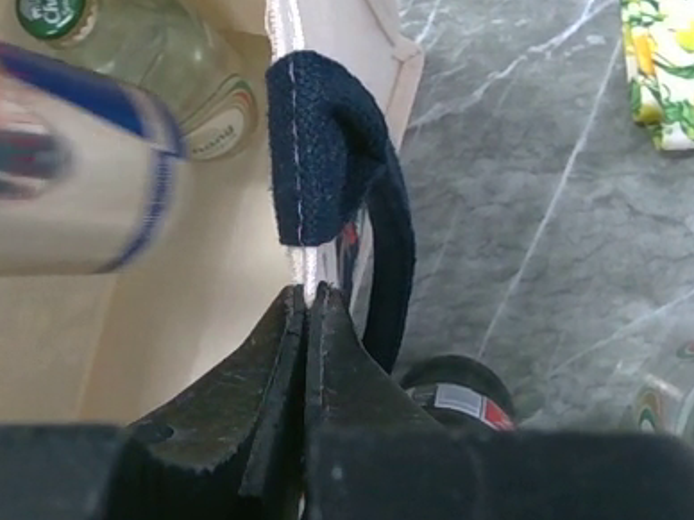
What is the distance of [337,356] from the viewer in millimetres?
103

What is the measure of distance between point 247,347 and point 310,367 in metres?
0.013

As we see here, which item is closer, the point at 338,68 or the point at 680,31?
the point at 338,68

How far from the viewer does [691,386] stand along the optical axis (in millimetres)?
261

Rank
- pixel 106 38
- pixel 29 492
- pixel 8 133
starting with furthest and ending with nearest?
pixel 106 38, pixel 8 133, pixel 29 492

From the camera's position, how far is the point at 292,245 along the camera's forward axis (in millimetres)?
130

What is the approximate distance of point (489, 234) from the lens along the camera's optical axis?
1.214 ft

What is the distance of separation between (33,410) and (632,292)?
0.998 ft

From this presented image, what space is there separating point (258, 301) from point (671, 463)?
0.357m

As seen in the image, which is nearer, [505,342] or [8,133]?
[8,133]

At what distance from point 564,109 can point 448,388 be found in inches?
7.34

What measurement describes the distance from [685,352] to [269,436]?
272 millimetres

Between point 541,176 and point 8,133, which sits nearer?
point 8,133

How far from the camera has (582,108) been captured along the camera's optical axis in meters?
0.363

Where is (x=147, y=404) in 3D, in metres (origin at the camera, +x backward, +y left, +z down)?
(-0.394, 0.111, 0.080)

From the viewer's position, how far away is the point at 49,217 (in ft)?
0.449

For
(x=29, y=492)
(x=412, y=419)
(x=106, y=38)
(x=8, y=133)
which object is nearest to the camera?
(x=29, y=492)

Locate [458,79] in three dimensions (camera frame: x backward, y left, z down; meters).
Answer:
(-0.375, -0.060, -0.097)

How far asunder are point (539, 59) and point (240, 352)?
0.311m

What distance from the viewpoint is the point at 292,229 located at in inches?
5.09

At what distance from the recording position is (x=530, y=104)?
0.368 m

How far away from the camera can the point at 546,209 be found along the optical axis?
0.365 metres

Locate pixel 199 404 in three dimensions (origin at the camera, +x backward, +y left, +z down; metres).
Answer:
(-0.086, 0.018, 0.017)
